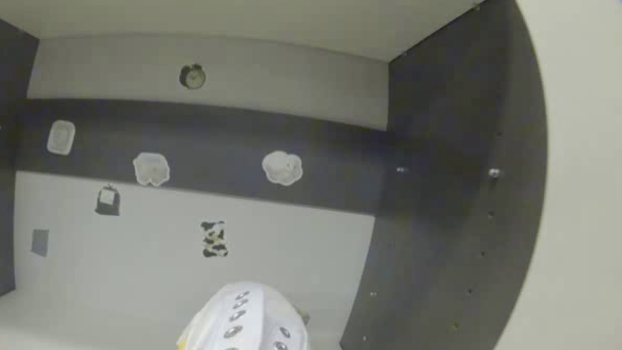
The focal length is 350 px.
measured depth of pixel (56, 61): 13.5 inches.
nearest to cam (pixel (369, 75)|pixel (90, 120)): Pixel (90, 120).
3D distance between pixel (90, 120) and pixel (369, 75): 14.9 inches.
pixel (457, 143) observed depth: 11.1 inches.
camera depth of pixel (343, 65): 17.1 inches.
